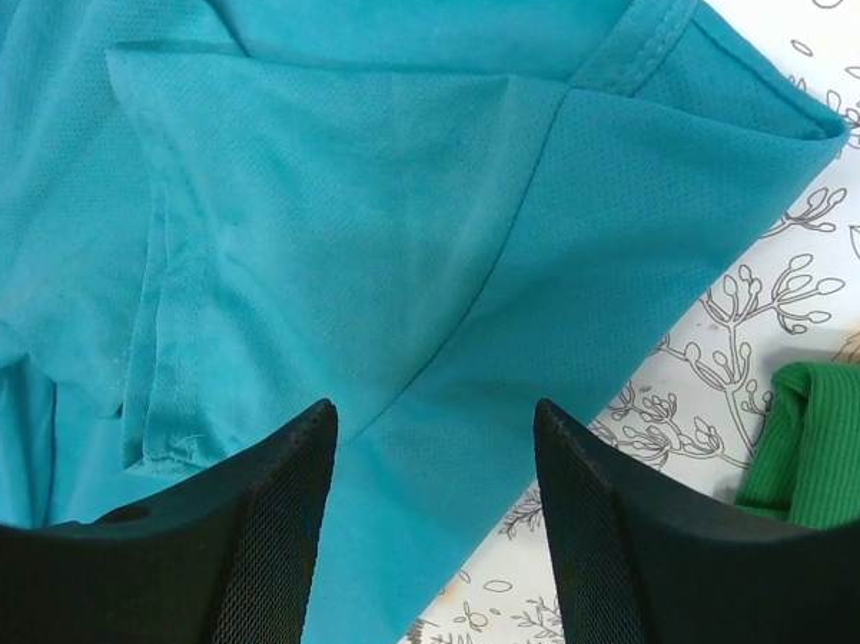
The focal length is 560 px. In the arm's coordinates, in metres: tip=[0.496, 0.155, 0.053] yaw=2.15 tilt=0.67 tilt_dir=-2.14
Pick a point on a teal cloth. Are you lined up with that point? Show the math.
Teal cloth: at (432, 211)
Where the gripper would land if lowered vertically: (462, 379)
Gap right in the image ≈ -0.009 m
Gap up in the image ≈ 0.052 m
Image right, in the arm's axes = (cos(yaw), sin(yaw)) = (cos(2.15), sin(2.15)) = (-0.547, 0.837)
Image up, in the arm's axes = (-sin(yaw), cos(yaw)) = (-0.837, -0.547)
Move = gap right × image right + gap up × image up = -0.009 × (-0.547, 0.837) + 0.052 × (-0.837, -0.547) = (-0.039, -0.036) m
New position = tip + move = (0.496, 0.155) + (-0.039, -0.036) = (0.457, 0.119) m
Length of the move = √((-0.039)² + (-0.036)²) = 0.053 m
Lined up (within 0.02 m)? 0.053 ≥ 0.02, so no
